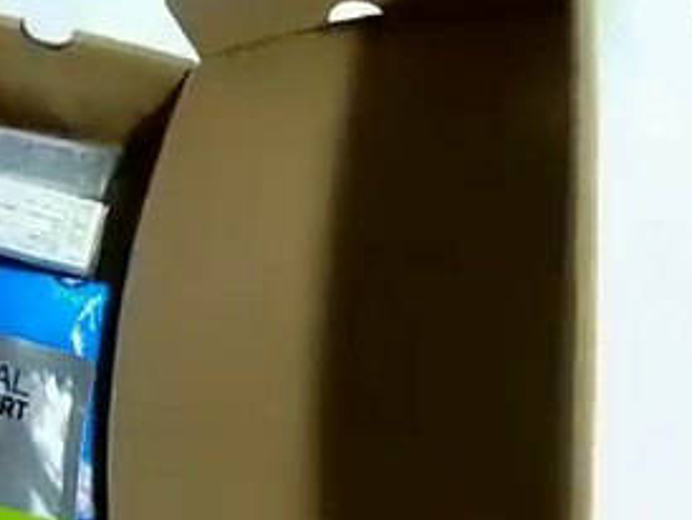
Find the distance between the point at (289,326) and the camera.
About 159 mm.
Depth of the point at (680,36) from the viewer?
About 708 mm.
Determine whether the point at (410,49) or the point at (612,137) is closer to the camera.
The point at (410,49).
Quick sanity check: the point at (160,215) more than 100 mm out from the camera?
Yes.
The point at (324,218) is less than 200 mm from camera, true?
Yes.
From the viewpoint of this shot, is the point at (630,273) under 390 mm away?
No.
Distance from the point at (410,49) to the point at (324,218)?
About 68 mm.
